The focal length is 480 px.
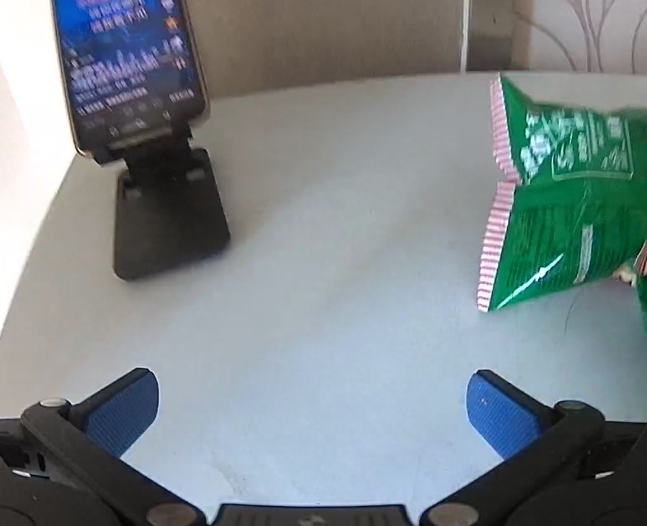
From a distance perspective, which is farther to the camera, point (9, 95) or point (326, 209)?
point (9, 95)

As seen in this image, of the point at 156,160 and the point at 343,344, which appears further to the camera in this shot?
the point at 156,160

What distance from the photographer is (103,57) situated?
225 mm

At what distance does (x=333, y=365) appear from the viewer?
0.663 ft

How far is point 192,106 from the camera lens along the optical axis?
0.240 m

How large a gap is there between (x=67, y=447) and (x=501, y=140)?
210 millimetres

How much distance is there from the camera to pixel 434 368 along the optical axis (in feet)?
0.645

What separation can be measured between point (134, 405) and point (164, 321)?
112mm

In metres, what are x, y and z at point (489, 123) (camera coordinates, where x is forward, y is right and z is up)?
(0.334, 0.126, 0.105)

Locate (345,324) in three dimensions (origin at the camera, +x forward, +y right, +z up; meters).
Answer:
(0.216, 0.010, -0.028)

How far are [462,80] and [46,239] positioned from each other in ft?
1.174

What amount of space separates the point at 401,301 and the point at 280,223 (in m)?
0.086

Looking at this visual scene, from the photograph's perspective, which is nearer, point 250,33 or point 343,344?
point 343,344

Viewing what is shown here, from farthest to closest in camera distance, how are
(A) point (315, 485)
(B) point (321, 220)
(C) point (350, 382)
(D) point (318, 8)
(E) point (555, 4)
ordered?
1. (E) point (555, 4)
2. (D) point (318, 8)
3. (B) point (321, 220)
4. (C) point (350, 382)
5. (A) point (315, 485)

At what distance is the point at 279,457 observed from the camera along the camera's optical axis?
173 mm

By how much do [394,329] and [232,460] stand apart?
91mm

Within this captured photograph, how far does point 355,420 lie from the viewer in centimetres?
18.3

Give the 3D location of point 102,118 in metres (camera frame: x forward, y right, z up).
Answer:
(0.230, -0.119, 0.078)

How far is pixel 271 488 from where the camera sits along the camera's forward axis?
164 mm

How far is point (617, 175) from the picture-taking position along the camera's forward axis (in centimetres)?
17.1

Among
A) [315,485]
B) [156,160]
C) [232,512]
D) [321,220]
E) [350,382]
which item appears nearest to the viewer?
[232,512]

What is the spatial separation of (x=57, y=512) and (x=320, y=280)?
7.39 inches

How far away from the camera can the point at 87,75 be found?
0.225 m
